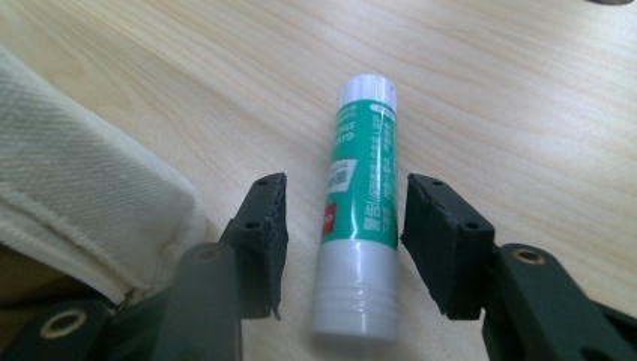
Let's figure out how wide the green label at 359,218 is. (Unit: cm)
2.0 cm
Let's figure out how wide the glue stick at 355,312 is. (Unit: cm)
2.0 cm
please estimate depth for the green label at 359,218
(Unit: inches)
3.5 in
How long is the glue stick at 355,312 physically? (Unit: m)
0.086 m
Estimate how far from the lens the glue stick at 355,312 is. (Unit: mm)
88 mm
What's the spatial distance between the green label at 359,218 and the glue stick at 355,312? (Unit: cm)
2.5 cm
